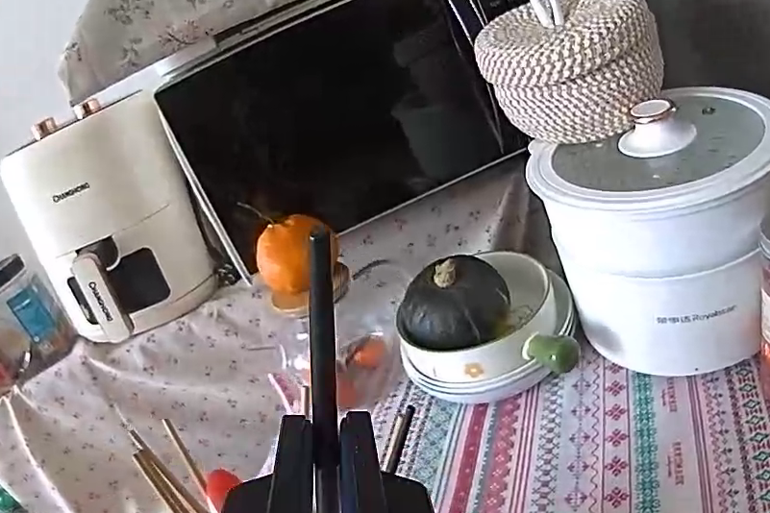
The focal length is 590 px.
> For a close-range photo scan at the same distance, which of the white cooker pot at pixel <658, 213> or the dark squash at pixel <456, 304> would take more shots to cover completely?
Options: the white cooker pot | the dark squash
the white cooker pot
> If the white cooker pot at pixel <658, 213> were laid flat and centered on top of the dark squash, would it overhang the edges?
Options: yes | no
yes
